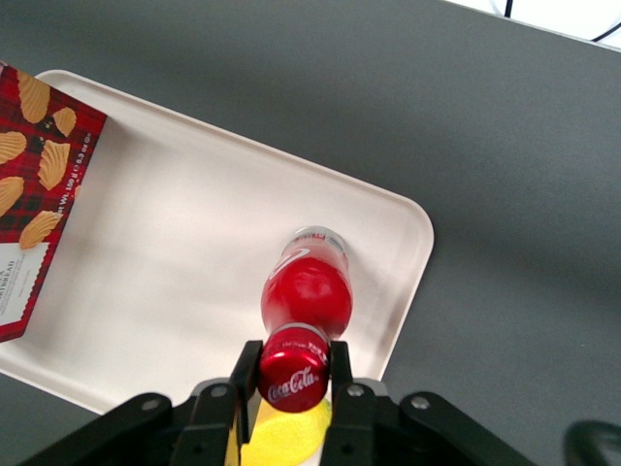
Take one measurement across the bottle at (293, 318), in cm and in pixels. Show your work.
True size ≈ 4.4 cm
Edges: (263, 317), (349, 320)
Apparent size = √((349 - 263)² + (320 - 317)²) = 86 px
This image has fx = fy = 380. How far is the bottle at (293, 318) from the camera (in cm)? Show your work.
Depth = focal length × true size / apparent size = 380 × 4.4 / 86 = 19.4 cm
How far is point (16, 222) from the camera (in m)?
0.283
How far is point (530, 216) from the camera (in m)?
0.311
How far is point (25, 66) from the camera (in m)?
0.336
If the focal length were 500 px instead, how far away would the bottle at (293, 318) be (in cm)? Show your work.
Depth = focal length × true size / apparent size = 500 × 4.4 / 86 = 25.6 cm
